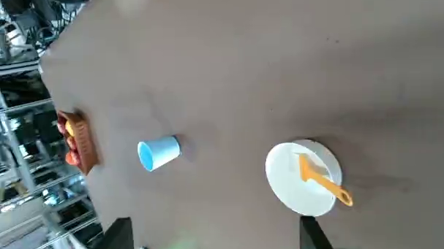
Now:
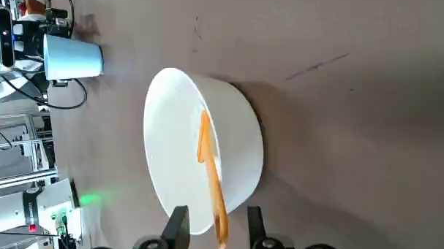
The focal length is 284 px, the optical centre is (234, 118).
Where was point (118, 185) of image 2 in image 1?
[217, 226]
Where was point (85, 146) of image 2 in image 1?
[163, 212]
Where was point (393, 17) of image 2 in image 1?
[377, 103]
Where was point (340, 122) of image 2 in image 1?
[370, 142]
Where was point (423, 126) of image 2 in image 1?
[401, 136]
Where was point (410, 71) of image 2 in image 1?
[390, 120]
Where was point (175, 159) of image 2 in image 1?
[289, 185]
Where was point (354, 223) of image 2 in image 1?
[391, 179]
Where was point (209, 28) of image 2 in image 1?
[284, 115]
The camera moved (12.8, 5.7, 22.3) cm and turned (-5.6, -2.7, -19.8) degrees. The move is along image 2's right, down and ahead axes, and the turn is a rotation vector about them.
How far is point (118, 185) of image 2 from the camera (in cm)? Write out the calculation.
Match in image 1: (217, 226)
Lens distortion: small
With the camera's turn undone = (217, 226) rotated by (5.6, 2.7, 19.8) degrees = (201, 186)
Parallax in x = 201 - 118 = 83 px
Pixels from centre = 201 - 234 = -33 px
Depth = (focal length × move right - pixels from centre × move ahead) / parallax = (284 × 12.8 - (-33) × 22.3) / 83 = (3635.2 - (-735.9)) / 83 = 4371.1 / 83 = 52.7 cm
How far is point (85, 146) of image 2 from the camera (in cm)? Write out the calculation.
Match in image 1: (163, 212)
Lens distortion: small
With the camera's turn undone = (163, 212) rotated by (5.6, 2.7, 19.8) degrees = (156, 156)
Parallax in x = 156 - 85 = 71 px
Pixels from centre = 156 - 234 = -78 px
Depth = (focal length × move right - pixels from centre × move ahead) / parallax = (284 × 12.8 - (-78) × 22.3) / 71 = (3635.2 - (-1739.4)) / 71 = 5374.6 / 71 = 75.7 cm
